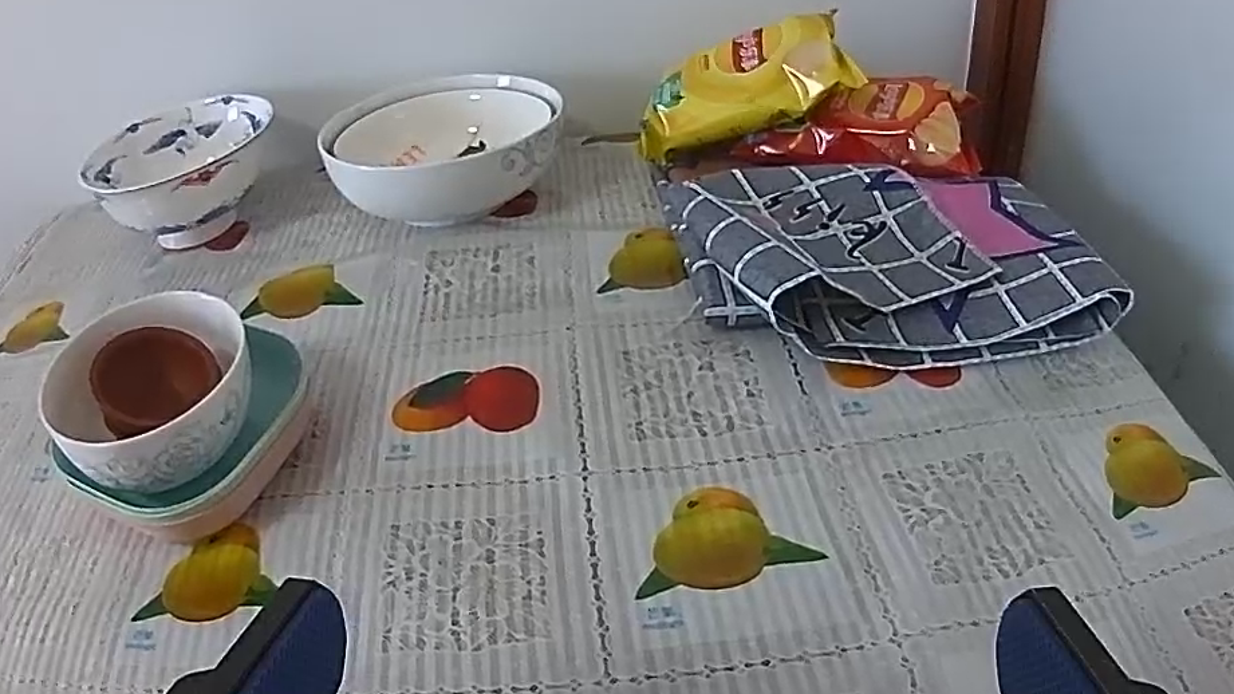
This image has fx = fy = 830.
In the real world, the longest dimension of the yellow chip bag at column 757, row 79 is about 17 centimeters.
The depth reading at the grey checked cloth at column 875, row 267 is 51 centimeters.
